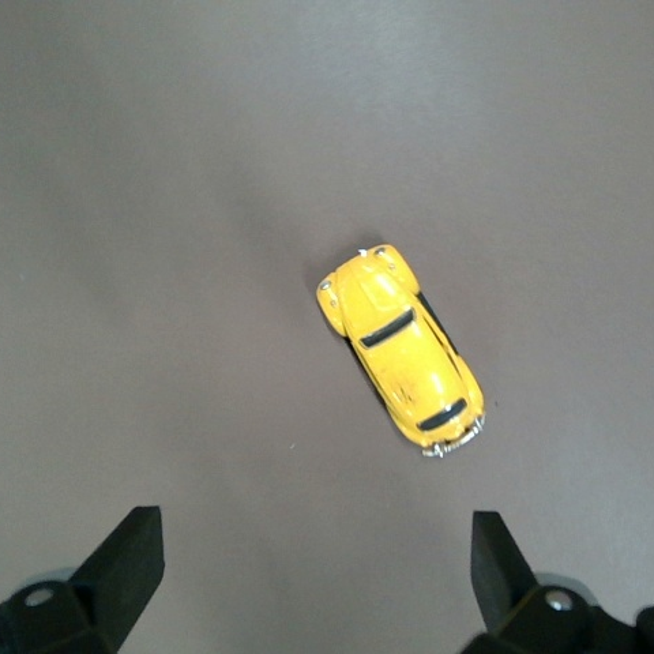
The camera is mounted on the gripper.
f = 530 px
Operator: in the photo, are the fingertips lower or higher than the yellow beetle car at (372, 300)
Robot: The fingertips are lower in the photo.
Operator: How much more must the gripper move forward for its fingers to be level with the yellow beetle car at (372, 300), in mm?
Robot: Roughly 86 mm.
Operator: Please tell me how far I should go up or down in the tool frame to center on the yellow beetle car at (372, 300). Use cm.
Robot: The up/down move of the end effector in its own frame that lines it up with the yellow beetle car at (372, 300) is 6.3 cm up.
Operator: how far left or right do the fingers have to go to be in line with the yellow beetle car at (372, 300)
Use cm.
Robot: Roughly 1.9 cm right for the yellow beetle car at (372, 300).
